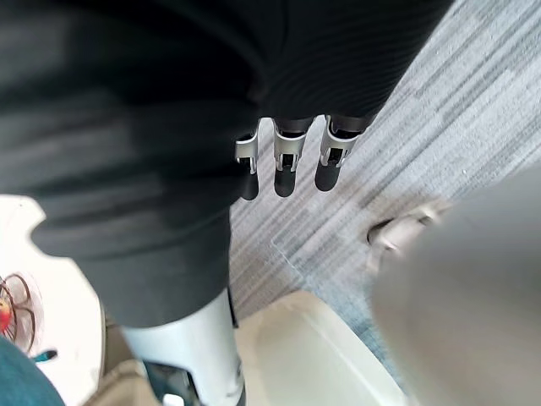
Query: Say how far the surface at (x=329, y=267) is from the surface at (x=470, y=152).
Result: Approximately 0.348 m
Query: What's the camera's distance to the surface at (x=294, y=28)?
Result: Approximately 0.049 m
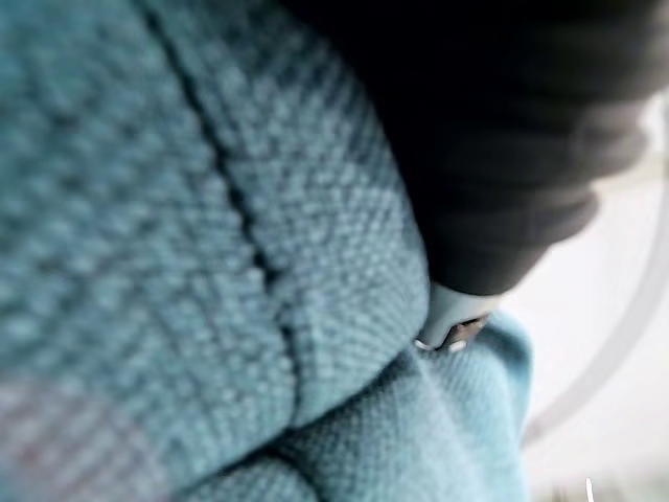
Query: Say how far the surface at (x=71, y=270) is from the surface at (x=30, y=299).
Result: Approximately 0.005 m
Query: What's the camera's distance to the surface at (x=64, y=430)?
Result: Approximately 0.040 m
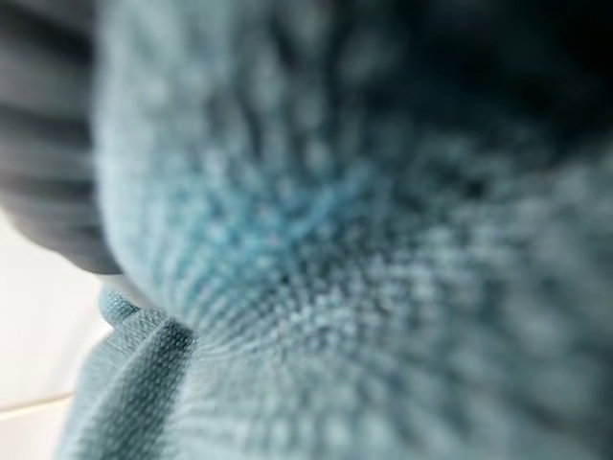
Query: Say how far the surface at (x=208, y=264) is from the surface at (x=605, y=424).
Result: Approximately 0.067 m
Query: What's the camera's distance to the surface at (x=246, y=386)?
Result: Approximately 0.046 m
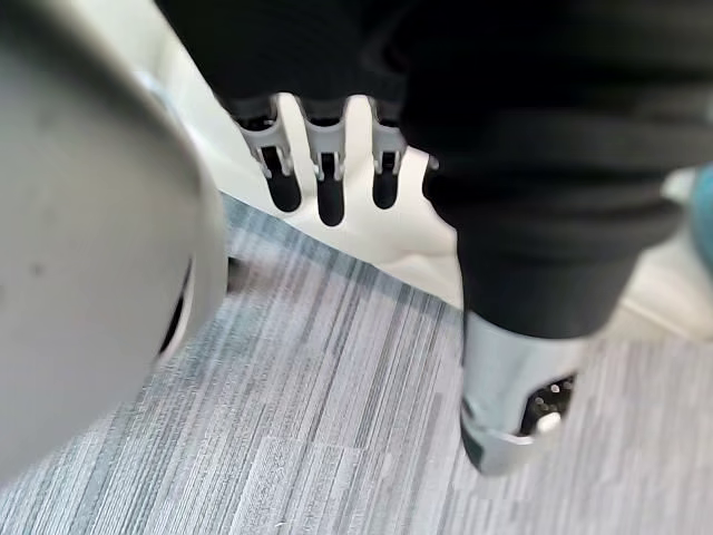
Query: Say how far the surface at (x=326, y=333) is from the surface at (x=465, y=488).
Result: Approximately 0.611 m
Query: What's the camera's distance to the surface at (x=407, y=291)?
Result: Approximately 0.802 m
